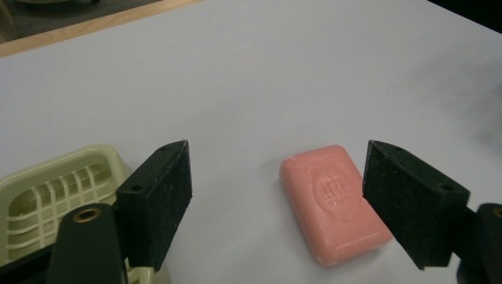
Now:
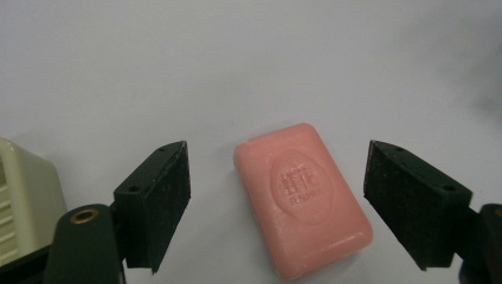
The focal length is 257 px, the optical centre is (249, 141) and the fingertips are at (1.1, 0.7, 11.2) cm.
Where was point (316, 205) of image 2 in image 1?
[349, 207]
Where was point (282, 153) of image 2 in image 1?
[320, 166]
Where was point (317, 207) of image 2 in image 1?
[350, 209]
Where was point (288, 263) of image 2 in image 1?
[329, 249]
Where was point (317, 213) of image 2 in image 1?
[350, 213]
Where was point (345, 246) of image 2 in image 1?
[372, 240]
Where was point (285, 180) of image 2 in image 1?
[324, 187]
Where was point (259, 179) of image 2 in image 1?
[304, 186]
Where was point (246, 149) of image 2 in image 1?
[292, 163]
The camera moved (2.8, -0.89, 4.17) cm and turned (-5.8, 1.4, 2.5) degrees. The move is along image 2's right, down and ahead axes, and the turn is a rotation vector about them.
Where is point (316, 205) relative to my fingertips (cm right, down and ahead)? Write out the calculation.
Match in image 1: (349, 207)
Lens distortion: small
Corrected for the turn = (349, 207) rotated by (5.8, -1.4, -2.5) degrees = (342, 175)
Disparity in y = 175 - 205 = -30 px
Pixels from centre = 175 - 141 = 34 px
Depth = (focal length · move down - pixels from centre · move ahead) / disparity = (257 · (-0.89) - 34 · 4.17) / (-30) = (-228.73 - 141.78) / (-30) = -370.51 / (-30) = 12.4 cm
Right of the camera = (x - centre x) · depth / focal length = (316 - 249) · 12.4 / 257 = 3.2 cm
Down from the camera = (y - centre y) · depth / focal length = (205 - 141) · 12.4 / 257 = 3.1 cm
From the fingertips = (right, down, depth) - fingertips = (3.2, 3.1, 12.4) - (1.1, 0.7, 11.2) = (2.1, 2.4, 1.2) cm
Between the fingers? no
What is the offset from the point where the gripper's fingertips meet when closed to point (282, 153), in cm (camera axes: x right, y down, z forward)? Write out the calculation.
Match in image 1: (320, 166)
Lens distortion: small
Corrected for the turn = (320, 166) rotated by (5.8, -1.4, -2.5) degrees = (313, 137)
Disparity in x = 313 - 282 = 31 px
Pixels from centre = 313 - 249 = 64 px
Depth = (focal length · move right - pixels from centre · move ahead) / disparity = (257 · 2.8 - 64 · 4.17) / 31 = (719.6 - 266.88) / 31 = 452.72 / 31 = 14.6 cm
Right of the camera = (x - centre x) · depth / focal length = (282 - 249) · 14.6 / 257 = 1.9 cm
Down from the camera = (y - centre y) · depth / focal length = (153 - 141) · 14.6 / 257 = 0.7 cm
From the fingertips = (right, down, depth) - fingertips = (1.9, 0.7, 14.6) - (1.1, 0.7, 11.2) = (0.8, 0.0, 3.4) cm
Between the fingers? no
